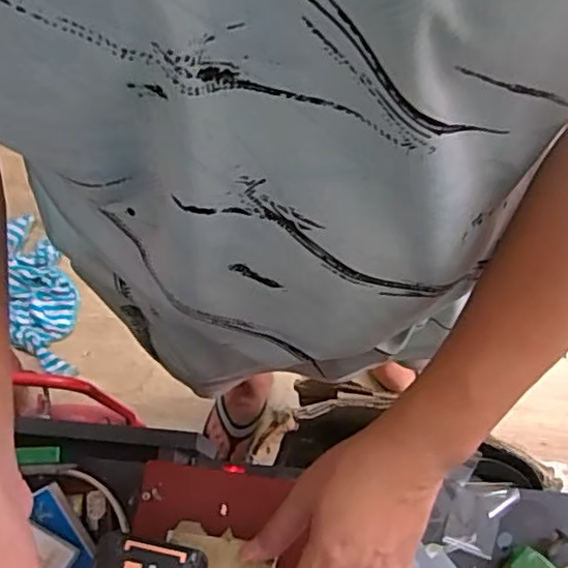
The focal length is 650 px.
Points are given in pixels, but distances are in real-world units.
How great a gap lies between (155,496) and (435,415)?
252 millimetres

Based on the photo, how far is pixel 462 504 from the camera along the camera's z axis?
1.863 ft

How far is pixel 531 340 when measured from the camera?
14.32 inches

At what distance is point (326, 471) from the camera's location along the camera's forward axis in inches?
16.08

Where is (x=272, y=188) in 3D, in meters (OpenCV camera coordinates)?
(-0.003, -0.040, 0.301)

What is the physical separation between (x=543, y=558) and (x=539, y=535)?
0.125 ft

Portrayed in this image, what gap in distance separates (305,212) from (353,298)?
0.079 metres

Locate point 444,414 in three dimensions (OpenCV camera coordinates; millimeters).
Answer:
(98, 81, 378)

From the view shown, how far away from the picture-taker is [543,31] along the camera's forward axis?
0.720 feet

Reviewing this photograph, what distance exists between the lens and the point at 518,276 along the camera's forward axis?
1.240 ft

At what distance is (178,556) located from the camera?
0.417 metres

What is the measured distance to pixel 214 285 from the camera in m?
0.357

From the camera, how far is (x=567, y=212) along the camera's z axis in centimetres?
36.8

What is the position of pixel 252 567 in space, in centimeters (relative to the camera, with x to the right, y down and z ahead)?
(-2.1, 20.4, 44.1)

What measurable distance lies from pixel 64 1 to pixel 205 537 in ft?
1.161

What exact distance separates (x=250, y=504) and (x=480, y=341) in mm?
242

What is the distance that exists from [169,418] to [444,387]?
3.684ft

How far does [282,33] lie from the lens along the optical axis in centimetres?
23.2

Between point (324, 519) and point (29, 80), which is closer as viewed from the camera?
point (29, 80)
